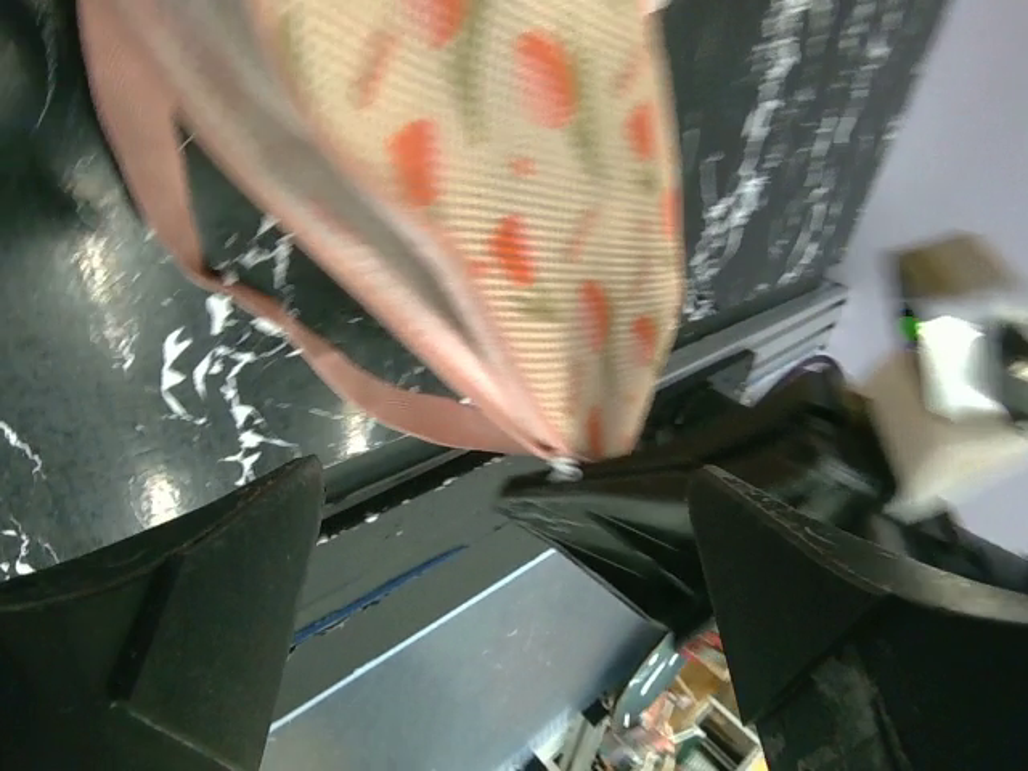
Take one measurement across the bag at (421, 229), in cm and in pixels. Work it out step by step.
Physical span: about 20.0 cm
Endpoints: (153, 229), (680, 229)
Span in the image = 680 - 153 = 527 px
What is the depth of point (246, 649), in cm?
10.6
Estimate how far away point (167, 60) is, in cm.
15.6
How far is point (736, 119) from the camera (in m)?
0.376
